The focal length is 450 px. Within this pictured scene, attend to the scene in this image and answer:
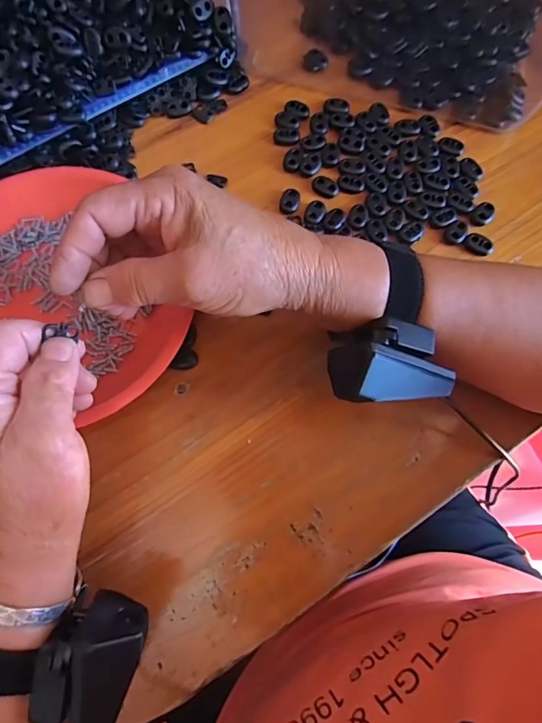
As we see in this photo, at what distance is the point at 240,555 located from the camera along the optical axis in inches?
11.25

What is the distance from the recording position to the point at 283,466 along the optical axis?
0.991 feet

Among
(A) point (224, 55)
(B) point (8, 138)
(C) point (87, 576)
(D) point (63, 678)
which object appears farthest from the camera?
(A) point (224, 55)

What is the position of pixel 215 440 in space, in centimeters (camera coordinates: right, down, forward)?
(-3.9, 5.4, 30.5)

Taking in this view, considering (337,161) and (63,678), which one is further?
(337,161)

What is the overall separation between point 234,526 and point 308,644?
0.396 feet

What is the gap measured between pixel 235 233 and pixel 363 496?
7.59 inches

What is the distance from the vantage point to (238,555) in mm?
286

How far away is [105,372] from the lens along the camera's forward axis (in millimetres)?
308

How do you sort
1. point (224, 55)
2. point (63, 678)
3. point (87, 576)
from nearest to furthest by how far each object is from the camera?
point (63, 678), point (87, 576), point (224, 55)

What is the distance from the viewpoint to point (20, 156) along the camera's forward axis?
0.343 meters

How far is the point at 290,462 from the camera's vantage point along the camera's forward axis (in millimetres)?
303

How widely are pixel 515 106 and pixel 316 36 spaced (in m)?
0.183

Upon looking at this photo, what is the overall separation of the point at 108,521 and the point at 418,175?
34.8 centimetres

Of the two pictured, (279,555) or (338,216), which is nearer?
(279,555)

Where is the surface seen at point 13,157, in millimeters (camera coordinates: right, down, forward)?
(-204, -161, 342)

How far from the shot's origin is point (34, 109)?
1.078ft

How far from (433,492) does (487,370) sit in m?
0.093

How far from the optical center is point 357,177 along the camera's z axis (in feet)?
1.193

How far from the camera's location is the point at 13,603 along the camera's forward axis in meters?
0.193

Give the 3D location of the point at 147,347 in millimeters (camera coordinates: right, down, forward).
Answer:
(-87, -10, 308)

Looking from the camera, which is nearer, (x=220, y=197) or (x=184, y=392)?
(x=220, y=197)

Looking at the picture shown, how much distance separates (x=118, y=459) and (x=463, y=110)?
399mm
